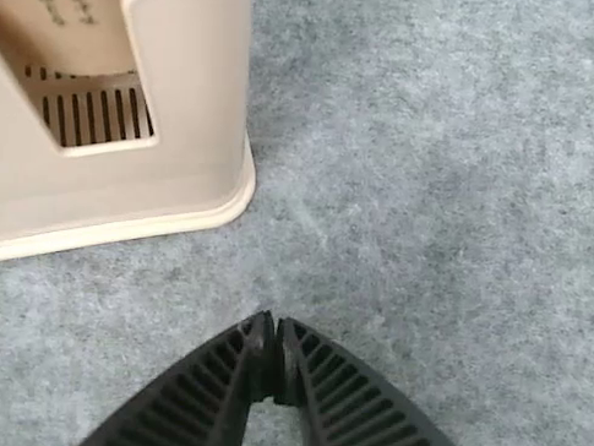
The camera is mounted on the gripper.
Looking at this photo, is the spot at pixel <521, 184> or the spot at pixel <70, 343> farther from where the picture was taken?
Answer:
the spot at pixel <521, 184>
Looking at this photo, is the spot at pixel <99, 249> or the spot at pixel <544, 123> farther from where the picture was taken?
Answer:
the spot at pixel <544, 123>
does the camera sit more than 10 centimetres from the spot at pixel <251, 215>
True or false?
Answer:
true
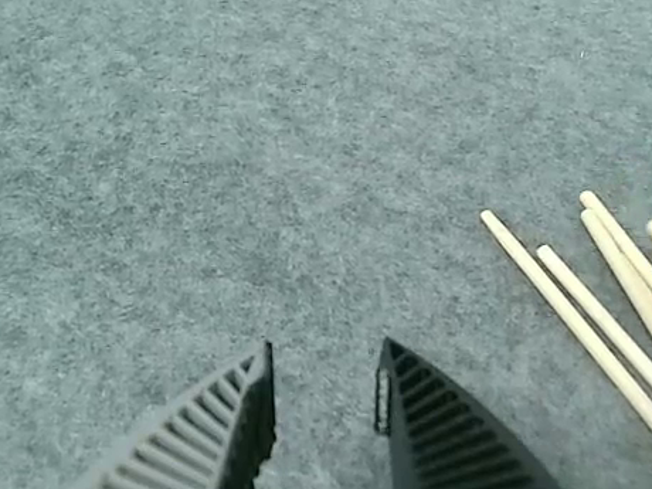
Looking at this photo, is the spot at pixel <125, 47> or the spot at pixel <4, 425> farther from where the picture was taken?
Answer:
the spot at pixel <125, 47>
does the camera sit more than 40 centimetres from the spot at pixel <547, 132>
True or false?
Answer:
false
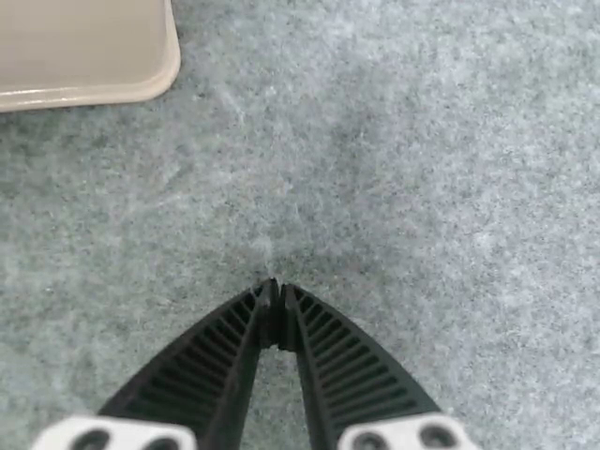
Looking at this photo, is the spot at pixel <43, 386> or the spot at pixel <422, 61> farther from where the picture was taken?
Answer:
the spot at pixel <422, 61>
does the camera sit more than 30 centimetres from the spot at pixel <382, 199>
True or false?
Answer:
false
